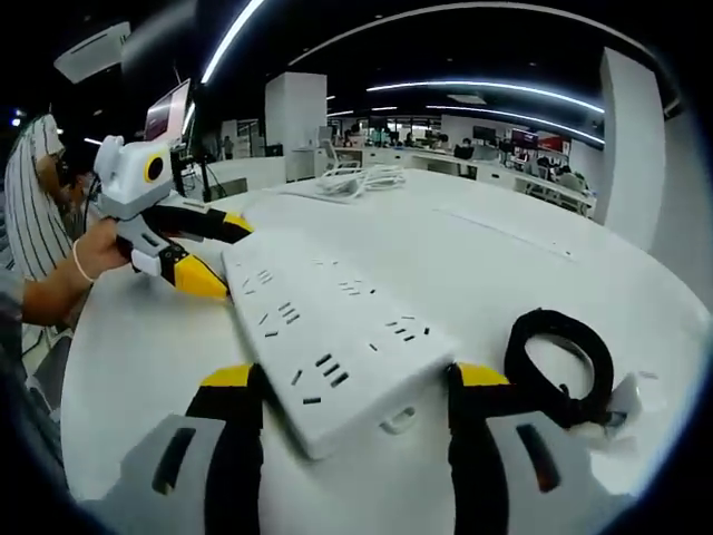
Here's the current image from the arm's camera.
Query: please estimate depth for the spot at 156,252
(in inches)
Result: 5.6 in.
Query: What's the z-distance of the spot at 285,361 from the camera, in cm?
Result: 11.1 cm.
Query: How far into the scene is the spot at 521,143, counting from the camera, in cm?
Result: 313.8 cm.
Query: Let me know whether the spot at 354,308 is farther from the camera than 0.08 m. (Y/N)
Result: Y.
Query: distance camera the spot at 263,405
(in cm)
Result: 9.6 cm.
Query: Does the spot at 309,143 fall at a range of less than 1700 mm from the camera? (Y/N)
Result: N.
